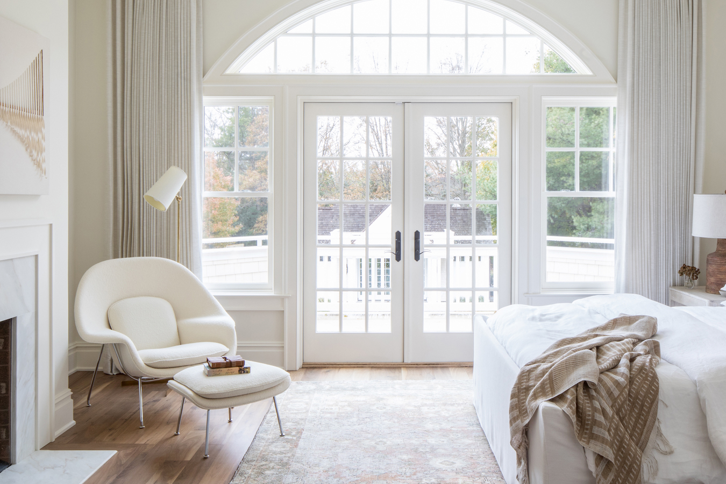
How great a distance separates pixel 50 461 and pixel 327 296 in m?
2.11

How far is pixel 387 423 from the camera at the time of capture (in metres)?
3.42

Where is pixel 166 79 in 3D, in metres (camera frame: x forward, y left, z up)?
(4.41, 1.35, 1.13)

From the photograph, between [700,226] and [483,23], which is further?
[483,23]

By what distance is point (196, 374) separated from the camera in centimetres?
320

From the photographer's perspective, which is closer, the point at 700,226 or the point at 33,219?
the point at 33,219

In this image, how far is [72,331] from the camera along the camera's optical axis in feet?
15.1

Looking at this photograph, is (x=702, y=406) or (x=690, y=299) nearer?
(x=702, y=406)

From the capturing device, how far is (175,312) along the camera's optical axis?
13.4 ft

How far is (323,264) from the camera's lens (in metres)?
4.66

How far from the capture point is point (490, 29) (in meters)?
4.48

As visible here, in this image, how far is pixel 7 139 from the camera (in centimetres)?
283

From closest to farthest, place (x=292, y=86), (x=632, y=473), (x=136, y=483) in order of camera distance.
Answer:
(x=632, y=473) < (x=136, y=483) < (x=292, y=86)

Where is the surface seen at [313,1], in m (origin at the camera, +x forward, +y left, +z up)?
(4.42, 0.35, 1.72)

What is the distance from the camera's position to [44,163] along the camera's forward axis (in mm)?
3139

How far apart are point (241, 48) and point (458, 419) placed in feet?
9.56

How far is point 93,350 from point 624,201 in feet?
12.7

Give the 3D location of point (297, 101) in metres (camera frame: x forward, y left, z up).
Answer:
(4.47, 0.46, 1.01)

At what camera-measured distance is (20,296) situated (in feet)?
9.87

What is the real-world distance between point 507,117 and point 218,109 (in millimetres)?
2116

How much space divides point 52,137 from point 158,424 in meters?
1.59

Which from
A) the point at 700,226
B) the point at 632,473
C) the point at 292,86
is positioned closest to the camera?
the point at 632,473

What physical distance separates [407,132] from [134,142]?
74.6 inches
